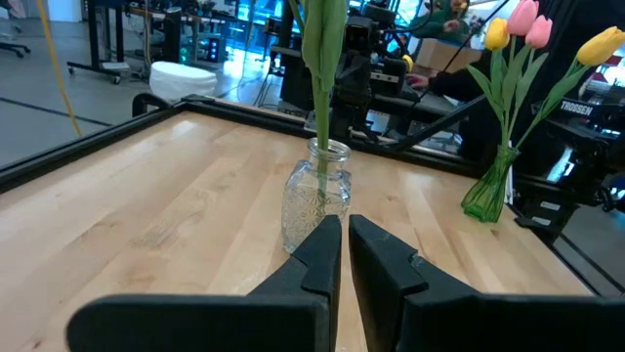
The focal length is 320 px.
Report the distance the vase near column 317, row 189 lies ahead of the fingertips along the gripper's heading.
Something like 0.199 meters.
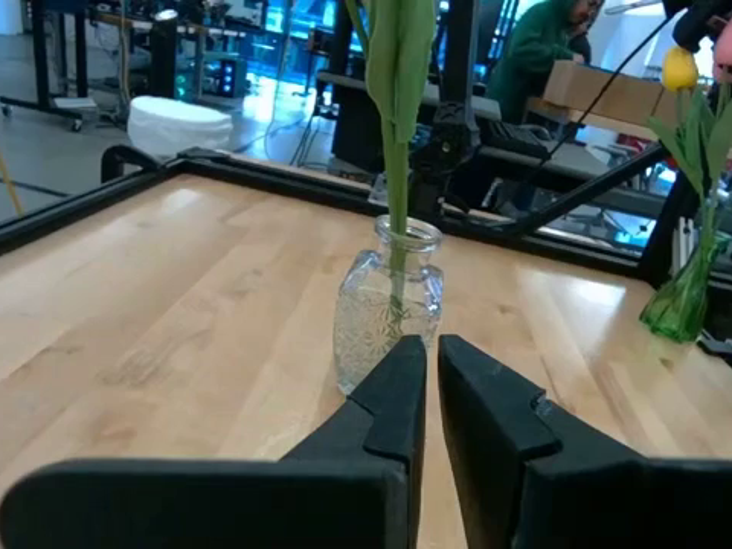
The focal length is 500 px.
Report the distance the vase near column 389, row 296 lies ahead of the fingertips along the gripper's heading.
Something like 0.199 meters.
